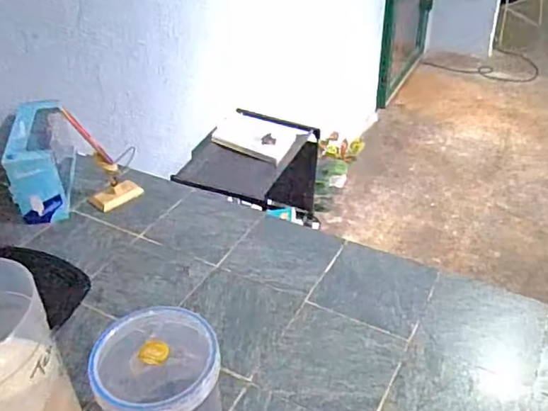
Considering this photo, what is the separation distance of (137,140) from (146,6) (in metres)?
0.33

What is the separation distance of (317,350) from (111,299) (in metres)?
0.31

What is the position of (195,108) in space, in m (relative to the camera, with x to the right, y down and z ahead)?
(-0.227, -0.280, 1.616)

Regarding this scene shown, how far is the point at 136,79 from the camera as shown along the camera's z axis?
4.508 feet

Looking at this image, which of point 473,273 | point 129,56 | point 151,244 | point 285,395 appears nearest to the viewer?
point 285,395

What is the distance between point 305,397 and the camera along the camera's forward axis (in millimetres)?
656

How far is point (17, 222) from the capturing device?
3.214ft

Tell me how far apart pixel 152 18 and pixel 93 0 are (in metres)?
0.20

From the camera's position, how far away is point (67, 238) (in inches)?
36.24

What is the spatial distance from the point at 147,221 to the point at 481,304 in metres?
0.55

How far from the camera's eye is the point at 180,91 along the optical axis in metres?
1.53

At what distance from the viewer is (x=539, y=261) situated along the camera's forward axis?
2282 mm

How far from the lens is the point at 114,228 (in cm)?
93.7

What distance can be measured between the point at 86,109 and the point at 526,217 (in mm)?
2055

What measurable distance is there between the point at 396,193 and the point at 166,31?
1.67 meters

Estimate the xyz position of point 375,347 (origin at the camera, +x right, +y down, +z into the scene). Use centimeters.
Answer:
(13.0, 18.1, 71.2)

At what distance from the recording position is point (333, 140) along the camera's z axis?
2.76 meters

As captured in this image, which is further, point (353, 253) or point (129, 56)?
point (129, 56)

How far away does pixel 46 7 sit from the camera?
3.665 feet

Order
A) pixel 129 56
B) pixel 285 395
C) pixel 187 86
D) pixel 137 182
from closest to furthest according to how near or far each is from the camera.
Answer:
pixel 285 395
pixel 137 182
pixel 129 56
pixel 187 86

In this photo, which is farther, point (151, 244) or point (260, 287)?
point (151, 244)

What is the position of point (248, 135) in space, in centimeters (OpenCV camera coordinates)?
(-7.8, -20.9, 167.3)

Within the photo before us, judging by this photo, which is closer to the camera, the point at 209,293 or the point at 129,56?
the point at 209,293
